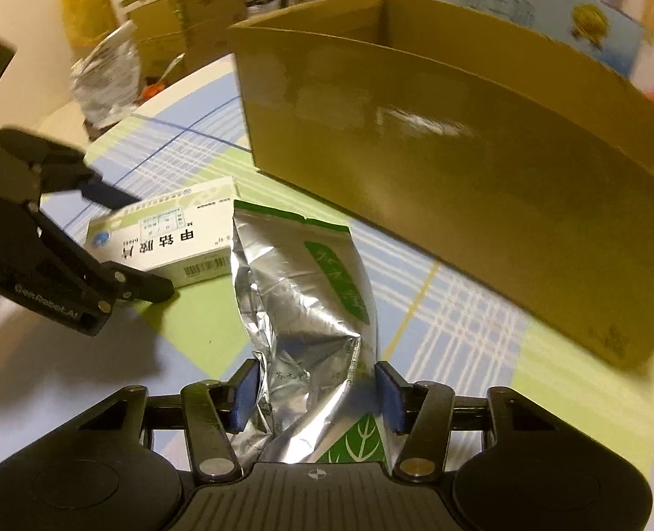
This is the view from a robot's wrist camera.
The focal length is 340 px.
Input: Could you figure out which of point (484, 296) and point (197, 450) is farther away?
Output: point (484, 296)
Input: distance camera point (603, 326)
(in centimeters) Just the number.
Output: 15.4
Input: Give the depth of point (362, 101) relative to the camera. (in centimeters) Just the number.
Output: 16.7
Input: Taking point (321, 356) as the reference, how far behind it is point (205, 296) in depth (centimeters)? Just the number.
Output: 9.1
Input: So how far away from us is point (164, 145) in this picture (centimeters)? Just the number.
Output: 31.4
